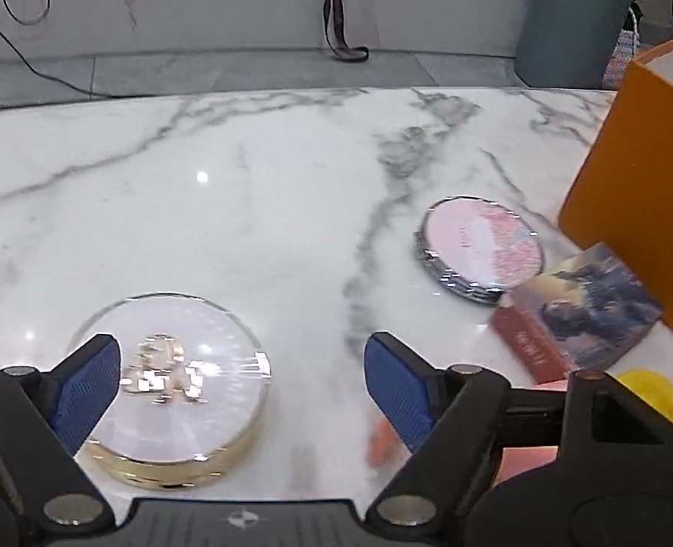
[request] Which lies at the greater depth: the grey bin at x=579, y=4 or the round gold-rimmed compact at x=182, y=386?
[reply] grey bin
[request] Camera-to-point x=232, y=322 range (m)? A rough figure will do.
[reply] 0.22
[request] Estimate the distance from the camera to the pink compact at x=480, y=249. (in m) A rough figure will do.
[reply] 0.29
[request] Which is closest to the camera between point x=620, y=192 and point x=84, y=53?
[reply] point x=620, y=192
